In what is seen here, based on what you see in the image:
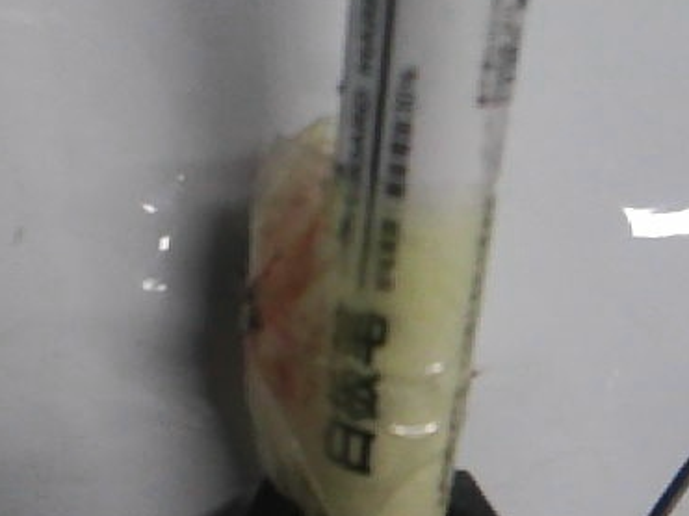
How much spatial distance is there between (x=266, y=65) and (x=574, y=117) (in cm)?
4.7

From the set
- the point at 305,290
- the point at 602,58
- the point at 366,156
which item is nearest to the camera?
the point at 366,156

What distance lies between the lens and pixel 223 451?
4.93 inches

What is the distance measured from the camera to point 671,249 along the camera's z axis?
0.146 metres

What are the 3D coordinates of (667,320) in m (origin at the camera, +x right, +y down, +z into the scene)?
(0.053, 0.010, 0.148)

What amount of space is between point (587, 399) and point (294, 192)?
63 millimetres

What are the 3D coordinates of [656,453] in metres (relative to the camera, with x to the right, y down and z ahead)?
(0.053, 0.033, 0.153)

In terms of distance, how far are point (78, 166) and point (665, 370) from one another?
98 millimetres

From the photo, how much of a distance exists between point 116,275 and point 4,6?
34 mm

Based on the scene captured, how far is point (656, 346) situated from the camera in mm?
149

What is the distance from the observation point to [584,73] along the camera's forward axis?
13.4 centimetres

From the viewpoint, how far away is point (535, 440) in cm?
14.4

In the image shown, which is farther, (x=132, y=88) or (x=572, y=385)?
(x=572, y=385)

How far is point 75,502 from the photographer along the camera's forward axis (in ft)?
0.396

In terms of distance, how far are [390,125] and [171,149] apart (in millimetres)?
37

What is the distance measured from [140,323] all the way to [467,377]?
0.043 meters

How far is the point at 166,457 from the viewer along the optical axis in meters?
0.123

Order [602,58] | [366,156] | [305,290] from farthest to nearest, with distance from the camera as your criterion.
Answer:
[602,58] > [305,290] > [366,156]

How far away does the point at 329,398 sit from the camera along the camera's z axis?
0.338 ft

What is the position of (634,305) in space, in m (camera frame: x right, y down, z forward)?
(0.046, 0.008, 0.145)

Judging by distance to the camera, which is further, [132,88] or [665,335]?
[665,335]

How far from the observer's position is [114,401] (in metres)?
0.120

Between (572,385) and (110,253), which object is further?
(572,385)
